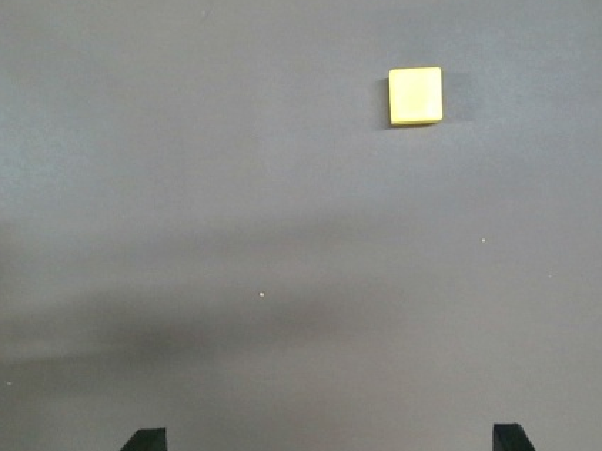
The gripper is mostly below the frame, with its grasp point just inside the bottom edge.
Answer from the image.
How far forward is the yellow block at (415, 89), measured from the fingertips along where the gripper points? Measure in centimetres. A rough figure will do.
37 centimetres

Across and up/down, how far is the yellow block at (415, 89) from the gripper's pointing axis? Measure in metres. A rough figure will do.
0.06 metres right, then 0.15 metres up

